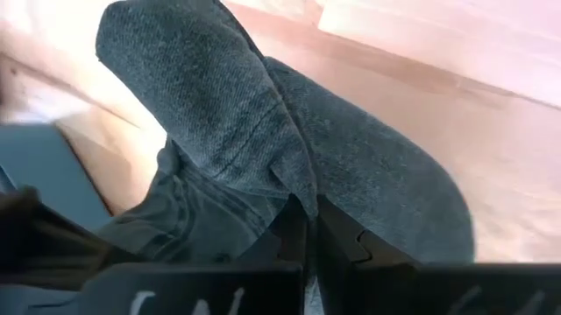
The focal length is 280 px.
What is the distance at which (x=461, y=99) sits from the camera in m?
0.17

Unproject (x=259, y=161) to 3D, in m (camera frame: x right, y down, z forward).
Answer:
(-0.009, 0.000, 0.107)

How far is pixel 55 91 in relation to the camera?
34.6 centimetres

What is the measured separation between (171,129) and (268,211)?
0.178 feet

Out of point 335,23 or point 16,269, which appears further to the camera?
point 335,23

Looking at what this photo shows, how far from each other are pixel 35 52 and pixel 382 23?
40.3cm

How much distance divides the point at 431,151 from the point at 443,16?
0.08 m

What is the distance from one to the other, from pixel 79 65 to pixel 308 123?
1.044ft

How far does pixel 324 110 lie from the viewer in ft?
0.41

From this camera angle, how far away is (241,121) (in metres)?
0.10

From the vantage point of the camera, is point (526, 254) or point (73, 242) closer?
point (73, 242)

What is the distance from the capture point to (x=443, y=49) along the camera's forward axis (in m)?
0.16

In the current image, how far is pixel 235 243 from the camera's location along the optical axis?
14.4cm

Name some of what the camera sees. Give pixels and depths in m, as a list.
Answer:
- hat [219, 130]: 0.106 m

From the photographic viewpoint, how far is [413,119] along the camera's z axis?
0.592 feet

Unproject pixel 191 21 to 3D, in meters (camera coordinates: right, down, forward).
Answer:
(-0.032, -0.049, 0.099)

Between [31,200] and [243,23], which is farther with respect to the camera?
[243,23]

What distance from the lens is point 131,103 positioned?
292 millimetres
